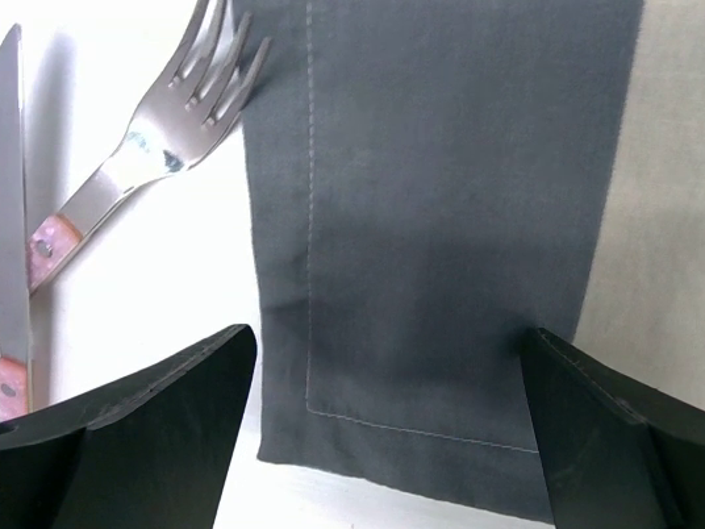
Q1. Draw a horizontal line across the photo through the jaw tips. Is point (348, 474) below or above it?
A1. below

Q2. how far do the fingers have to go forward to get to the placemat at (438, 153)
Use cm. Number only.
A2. 2.9

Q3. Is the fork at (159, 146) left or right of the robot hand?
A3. left

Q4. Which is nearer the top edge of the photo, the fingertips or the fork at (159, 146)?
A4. the fork at (159, 146)

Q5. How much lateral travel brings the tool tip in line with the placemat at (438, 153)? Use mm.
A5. right: 14

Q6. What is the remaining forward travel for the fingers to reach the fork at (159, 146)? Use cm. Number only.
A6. 4.5

